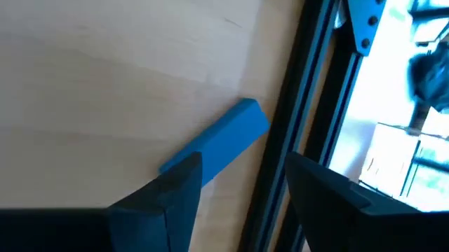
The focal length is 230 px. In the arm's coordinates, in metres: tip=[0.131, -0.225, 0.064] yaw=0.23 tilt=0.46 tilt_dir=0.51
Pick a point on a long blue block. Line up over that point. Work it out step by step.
Long blue block: pixel (229, 136)
Where the gripper would land: (194, 128)
Offset right in the picture ≈ 0.026 m
Offset up in the picture ≈ -0.007 m
Picture right, in the arm's axes = (cos(yaw), sin(yaw)) = (cos(0.23), sin(0.23)) = (0.974, 0.228)
Picture up, in the arm's axes = (-sin(yaw), cos(yaw)) = (-0.228, 0.974)
Move = offset right × picture right + offset up × picture up = 0.026 × (0.974, 0.228) + (-0.007) × (-0.228, 0.974) = (0.027, -0.001) m
Target = tip + move = (0.131, -0.225) + (0.027, -0.001) = (0.158, -0.226) m
Length of the move = √(0.027² + (-0.001)²) = 0.027 m
Lined up before the move (within 0.02 m)? 0.027 ≥ 0.02, so no
